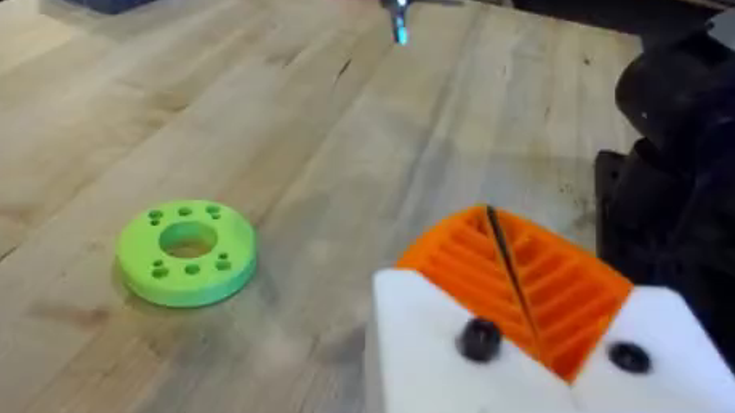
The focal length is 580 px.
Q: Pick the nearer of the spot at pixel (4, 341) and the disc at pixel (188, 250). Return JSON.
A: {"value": "spot at pixel (4, 341)"}
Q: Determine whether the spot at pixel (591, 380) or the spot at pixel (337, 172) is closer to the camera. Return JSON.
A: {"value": "spot at pixel (591, 380)"}
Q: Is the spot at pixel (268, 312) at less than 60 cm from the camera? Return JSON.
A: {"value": true}
